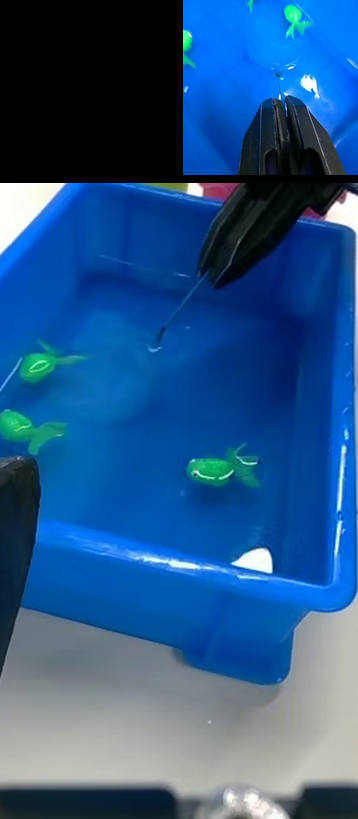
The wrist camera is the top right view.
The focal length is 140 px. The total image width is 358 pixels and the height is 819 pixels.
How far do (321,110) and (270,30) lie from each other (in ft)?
0.336

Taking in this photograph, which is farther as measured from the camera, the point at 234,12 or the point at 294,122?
the point at 234,12

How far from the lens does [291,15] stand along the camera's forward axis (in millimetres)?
158

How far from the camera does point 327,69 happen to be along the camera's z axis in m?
0.154

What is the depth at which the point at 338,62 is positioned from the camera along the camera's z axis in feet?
0.512

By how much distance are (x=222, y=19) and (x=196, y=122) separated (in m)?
0.116

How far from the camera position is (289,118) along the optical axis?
0.075 m

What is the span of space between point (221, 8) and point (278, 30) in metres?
0.072

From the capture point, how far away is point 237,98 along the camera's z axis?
5.46 inches

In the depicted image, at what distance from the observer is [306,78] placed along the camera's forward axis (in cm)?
15.0

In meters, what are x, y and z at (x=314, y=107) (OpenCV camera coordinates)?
(0.043, 0.020, 0.142)

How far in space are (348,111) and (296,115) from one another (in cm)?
9.9

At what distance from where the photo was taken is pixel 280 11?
0.164 meters

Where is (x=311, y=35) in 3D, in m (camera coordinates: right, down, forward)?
(0.047, -0.059, 0.161)

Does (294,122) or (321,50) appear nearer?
(294,122)

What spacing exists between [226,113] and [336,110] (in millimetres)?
107

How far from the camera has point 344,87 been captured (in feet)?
0.492

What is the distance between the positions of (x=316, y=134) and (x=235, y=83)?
0.101 meters

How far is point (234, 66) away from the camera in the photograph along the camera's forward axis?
148 mm

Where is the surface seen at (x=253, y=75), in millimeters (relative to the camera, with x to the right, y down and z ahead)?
(-18, -12, 146)

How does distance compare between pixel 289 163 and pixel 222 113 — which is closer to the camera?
pixel 289 163
